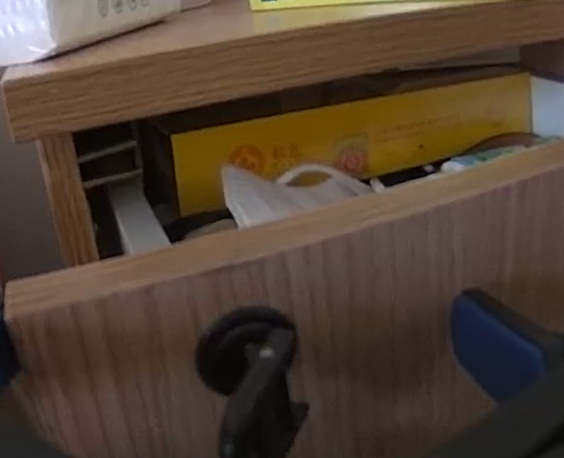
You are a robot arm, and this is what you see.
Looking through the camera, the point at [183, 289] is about 4.8 inches away.
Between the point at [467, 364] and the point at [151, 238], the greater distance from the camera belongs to the point at [151, 238].
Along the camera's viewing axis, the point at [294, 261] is 5.0 inches out.
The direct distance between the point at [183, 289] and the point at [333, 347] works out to 1.4 inches.
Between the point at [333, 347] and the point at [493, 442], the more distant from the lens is the point at [333, 347].
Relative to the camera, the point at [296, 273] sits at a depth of 5.0 inches.
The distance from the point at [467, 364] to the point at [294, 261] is 1.7 inches.
